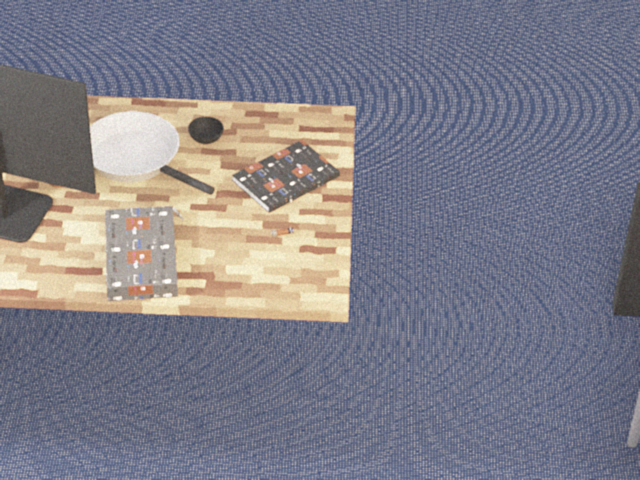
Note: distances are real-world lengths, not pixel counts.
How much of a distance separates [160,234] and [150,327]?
1.078 meters

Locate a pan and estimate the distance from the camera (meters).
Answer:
(137, 149), 4.072 meters

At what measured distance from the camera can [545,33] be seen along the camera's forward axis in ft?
19.406

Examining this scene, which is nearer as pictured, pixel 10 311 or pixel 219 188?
pixel 219 188

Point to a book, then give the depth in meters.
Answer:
(285, 176), 3.992 meters

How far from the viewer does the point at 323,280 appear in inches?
148.10

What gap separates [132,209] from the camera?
3.854 metres

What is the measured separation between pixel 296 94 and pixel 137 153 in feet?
5.377

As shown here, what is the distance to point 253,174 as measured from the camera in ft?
13.105

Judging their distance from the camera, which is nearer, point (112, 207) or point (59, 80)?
point (59, 80)

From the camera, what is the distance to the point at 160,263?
3.726m

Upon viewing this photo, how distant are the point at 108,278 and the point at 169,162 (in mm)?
464

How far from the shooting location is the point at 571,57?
19.081 feet

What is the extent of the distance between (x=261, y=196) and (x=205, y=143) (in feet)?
0.784

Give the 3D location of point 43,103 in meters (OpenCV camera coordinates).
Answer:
(-0.608, -0.300, 3.610)

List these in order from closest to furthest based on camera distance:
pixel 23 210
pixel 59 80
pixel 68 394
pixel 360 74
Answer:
pixel 59 80
pixel 23 210
pixel 68 394
pixel 360 74

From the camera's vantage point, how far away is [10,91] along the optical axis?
3616mm

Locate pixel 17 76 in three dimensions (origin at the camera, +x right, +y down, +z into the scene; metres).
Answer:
(-0.660, -0.357, 3.579)

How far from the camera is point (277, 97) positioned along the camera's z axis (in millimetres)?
5617
